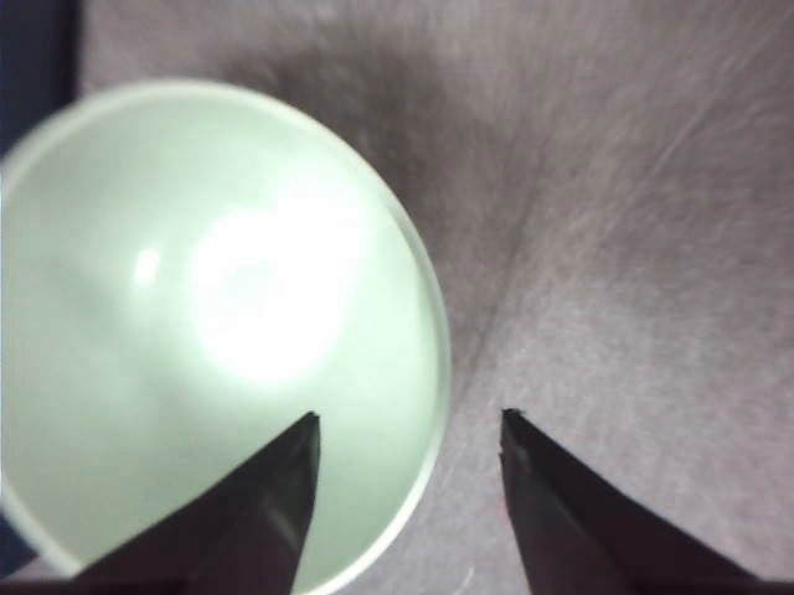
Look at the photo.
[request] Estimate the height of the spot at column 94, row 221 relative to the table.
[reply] 2.8 centimetres
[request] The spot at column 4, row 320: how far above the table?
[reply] 4.6 centimetres
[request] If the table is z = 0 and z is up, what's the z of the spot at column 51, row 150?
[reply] 4.8 centimetres
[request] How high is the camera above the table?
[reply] 18.0 centimetres
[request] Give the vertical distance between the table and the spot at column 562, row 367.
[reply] 0.0 centimetres
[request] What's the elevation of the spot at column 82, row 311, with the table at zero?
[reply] 2.6 centimetres
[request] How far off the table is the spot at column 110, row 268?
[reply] 2.0 centimetres
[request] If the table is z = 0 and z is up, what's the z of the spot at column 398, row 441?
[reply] 3.1 centimetres
